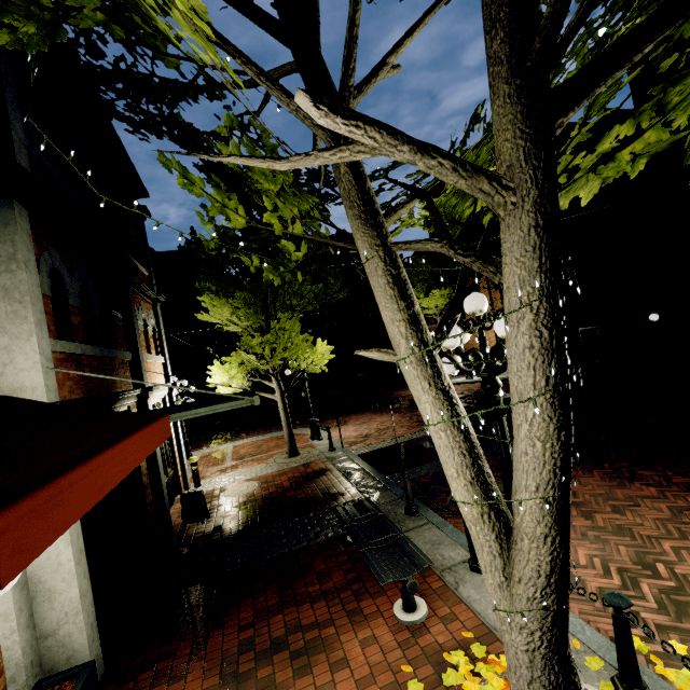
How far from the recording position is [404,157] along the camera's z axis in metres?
1.95

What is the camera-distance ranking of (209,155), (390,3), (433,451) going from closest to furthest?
(209,155) → (433,451) → (390,3)

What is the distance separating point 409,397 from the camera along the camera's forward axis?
21.5m

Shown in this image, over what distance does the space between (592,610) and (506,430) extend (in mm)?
2591

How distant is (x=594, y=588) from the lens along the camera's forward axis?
4340 millimetres

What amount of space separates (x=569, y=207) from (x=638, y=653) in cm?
1967

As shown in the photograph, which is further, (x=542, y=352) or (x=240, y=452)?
(x=240, y=452)

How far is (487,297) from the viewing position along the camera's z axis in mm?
24062

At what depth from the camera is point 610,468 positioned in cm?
740

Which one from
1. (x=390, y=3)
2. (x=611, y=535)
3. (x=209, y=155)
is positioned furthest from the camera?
(x=390, y=3)

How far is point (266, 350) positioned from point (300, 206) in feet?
28.1

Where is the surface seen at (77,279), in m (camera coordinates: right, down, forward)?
(-4.60, -1.12, 5.93)

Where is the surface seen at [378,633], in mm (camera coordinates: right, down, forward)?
(405, 3442, 4117)

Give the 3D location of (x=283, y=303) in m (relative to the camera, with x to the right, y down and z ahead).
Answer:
(-2.43, -1.63, 13.52)

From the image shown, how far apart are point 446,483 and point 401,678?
196 inches

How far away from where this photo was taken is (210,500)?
9562 millimetres

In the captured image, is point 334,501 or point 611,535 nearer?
point 611,535

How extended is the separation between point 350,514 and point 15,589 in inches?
171

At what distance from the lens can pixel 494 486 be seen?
2.62 m

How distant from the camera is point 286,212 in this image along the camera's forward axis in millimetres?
3455

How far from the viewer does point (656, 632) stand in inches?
143

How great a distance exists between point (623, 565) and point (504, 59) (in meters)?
6.00

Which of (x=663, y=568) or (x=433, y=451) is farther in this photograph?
(x=433, y=451)
